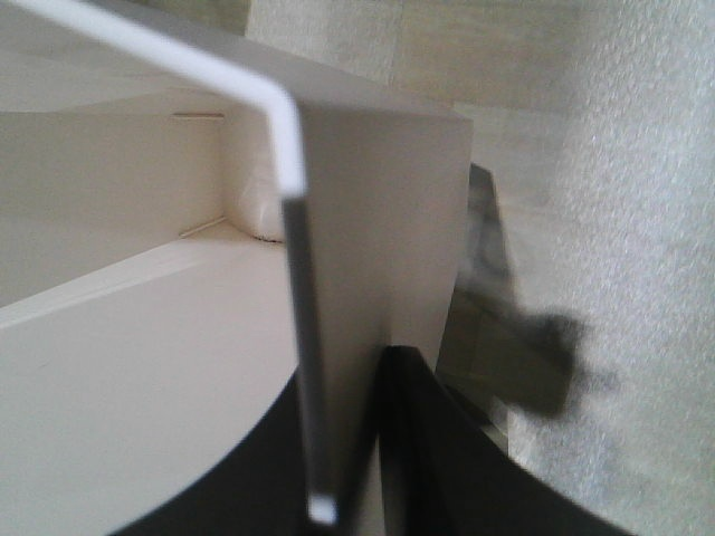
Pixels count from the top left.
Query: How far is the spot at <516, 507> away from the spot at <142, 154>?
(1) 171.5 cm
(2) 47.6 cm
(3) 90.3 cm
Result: (2)
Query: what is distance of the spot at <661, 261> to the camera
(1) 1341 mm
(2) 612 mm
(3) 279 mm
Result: (2)
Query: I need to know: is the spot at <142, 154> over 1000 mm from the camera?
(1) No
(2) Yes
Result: (1)
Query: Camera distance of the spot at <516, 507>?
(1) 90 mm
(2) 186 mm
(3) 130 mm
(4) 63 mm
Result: (4)
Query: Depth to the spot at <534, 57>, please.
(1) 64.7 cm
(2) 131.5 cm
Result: (1)
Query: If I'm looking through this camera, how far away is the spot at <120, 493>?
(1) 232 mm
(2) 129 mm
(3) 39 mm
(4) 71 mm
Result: (1)
